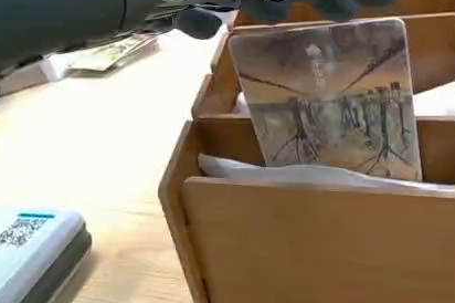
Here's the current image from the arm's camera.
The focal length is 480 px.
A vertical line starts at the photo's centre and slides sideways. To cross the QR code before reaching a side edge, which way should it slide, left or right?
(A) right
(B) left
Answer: (B) left
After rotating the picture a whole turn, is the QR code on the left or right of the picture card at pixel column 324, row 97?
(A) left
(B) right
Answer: (A) left
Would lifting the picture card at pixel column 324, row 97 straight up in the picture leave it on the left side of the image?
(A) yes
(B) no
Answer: (B) no
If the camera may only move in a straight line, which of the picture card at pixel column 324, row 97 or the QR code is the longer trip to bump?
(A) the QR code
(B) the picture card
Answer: (A) the QR code
